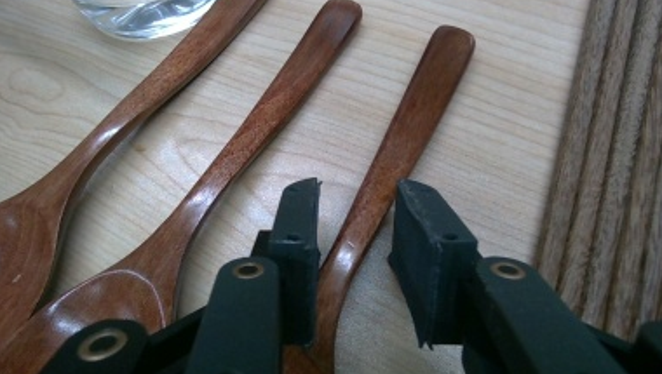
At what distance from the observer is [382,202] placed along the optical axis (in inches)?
4.49

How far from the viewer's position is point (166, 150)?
12.8 centimetres

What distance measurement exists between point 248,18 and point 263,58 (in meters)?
0.020

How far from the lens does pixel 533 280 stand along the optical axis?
0.065 metres

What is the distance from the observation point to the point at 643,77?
0.126m

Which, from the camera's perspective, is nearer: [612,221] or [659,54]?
[612,221]

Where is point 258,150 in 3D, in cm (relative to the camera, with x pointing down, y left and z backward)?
(-1.2, 2.3, -12.2)

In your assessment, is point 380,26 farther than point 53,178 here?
Yes

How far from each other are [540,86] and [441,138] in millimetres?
42

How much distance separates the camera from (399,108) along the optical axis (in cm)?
12.7

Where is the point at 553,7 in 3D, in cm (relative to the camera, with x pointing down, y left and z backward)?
(-7.0, -8.7, -14.8)

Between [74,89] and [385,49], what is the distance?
0.388 ft

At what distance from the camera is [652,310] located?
100 mm

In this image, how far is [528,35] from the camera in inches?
5.62

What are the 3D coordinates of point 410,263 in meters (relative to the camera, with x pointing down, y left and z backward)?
(0.016, -0.017, -0.081)

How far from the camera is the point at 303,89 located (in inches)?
5.14

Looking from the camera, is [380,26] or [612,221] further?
[380,26]

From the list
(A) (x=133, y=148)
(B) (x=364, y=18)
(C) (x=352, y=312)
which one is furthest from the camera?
(B) (x=364, y=18)

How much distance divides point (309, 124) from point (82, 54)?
0.097 m

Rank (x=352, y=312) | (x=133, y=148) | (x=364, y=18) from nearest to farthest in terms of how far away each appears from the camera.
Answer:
(x=352, y=312)
(x=133, y=148)
(x=364, y=18)

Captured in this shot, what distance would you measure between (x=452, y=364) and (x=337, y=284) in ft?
0.119

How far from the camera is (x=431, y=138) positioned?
0.415 feet

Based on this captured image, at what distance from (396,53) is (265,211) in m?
0.077
